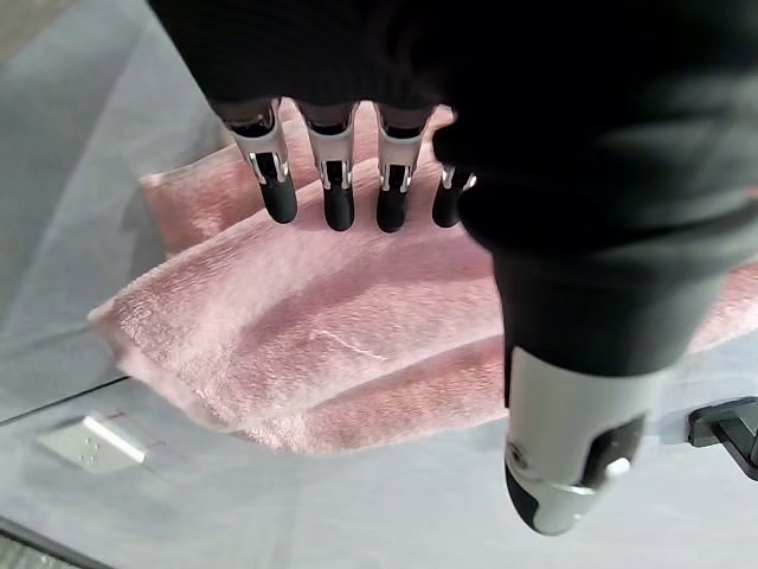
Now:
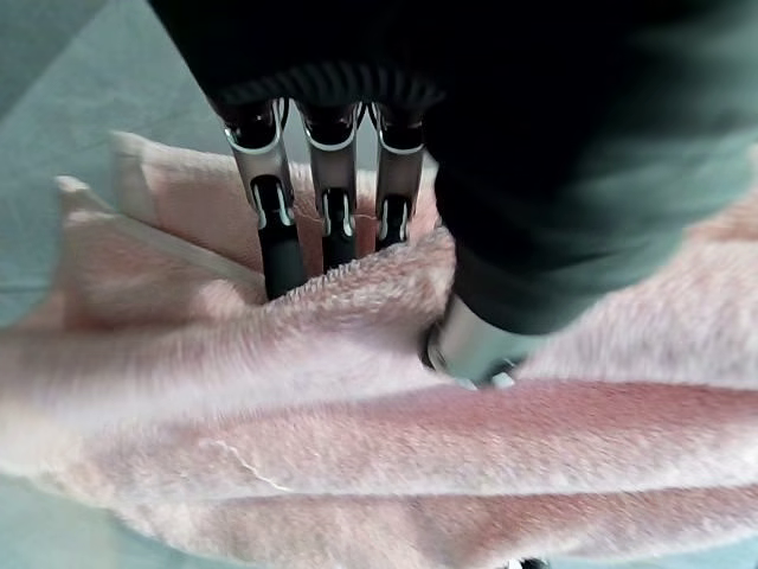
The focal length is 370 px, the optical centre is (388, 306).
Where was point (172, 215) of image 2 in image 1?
[250, 211]
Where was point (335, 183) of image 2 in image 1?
moved
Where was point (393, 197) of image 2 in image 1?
moved
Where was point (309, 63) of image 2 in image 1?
on the gripper
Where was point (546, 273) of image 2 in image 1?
on the gripper
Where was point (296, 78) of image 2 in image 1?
on the gripper
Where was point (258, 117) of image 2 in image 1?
on the gripper
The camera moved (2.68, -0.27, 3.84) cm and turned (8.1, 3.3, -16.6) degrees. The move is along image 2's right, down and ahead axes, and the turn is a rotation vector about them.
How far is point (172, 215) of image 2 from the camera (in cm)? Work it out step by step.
In image 1: (250, 211)
Lens distortion: small
Without the rotation = (250, 211) rotated by (-8.1, -3.3, 16.6) degrees = (256, 225)
Shift in x = 256 - 172 = 84 px
Pixels from centre = 256 - 388 = -132 px
Depth = (focal length * move right - pixels from centre * move ahead) / shift = (370 * 2.68 - (-132) * 3.84) / 84 = (991.6 - (-506.88)) / 84 = 1498.48 / 84 = 17.8 cm
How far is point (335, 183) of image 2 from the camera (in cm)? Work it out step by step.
In image 1: it moved, so can't triangulate
Depth ~ 14.3 cm
